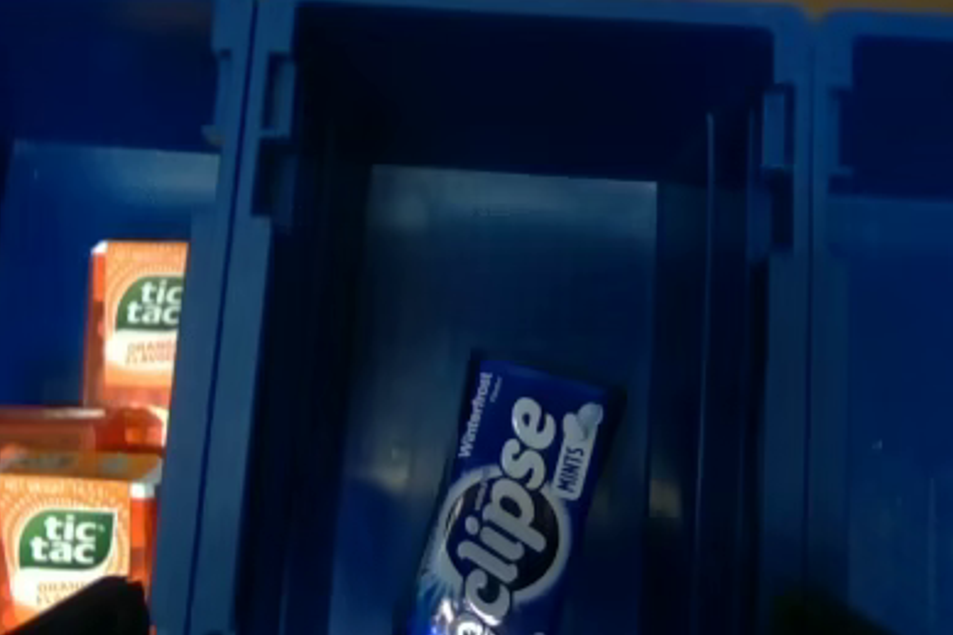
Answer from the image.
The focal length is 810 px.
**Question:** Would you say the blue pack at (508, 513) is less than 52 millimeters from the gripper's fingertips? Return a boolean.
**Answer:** False

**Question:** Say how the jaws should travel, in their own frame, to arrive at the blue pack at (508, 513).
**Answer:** Right 9 millimeters; down 58 millimeters; forward 81 millimeters

